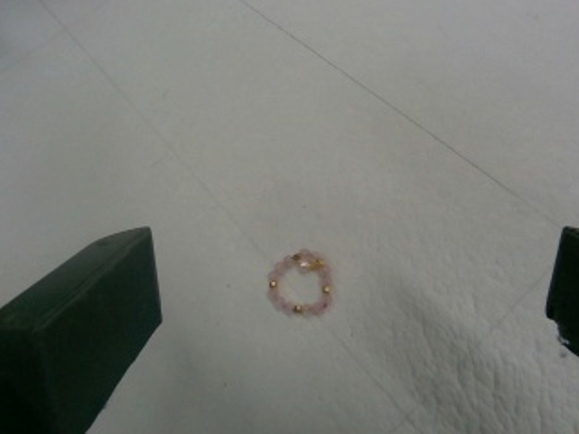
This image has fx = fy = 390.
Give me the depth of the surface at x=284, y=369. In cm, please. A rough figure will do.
15
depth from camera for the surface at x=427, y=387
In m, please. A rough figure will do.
0.13
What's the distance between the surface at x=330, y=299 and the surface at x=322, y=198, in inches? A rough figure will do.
2
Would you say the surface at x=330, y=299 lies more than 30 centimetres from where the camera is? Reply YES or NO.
NO.
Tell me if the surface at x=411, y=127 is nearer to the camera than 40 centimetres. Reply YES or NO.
YES.
